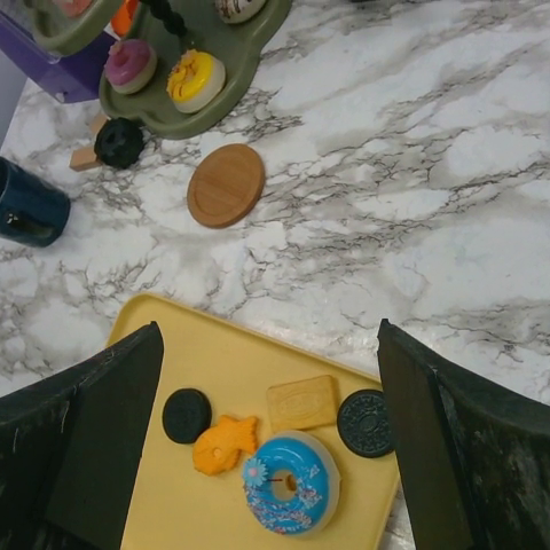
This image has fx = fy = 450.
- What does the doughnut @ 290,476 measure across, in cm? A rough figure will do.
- 6 centimeters
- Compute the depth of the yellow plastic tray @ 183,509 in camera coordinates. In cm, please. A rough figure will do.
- 37 centimeters
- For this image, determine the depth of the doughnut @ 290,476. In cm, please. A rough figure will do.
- 31 centimeters
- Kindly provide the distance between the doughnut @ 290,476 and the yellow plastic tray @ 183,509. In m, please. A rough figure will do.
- 0.11 meters
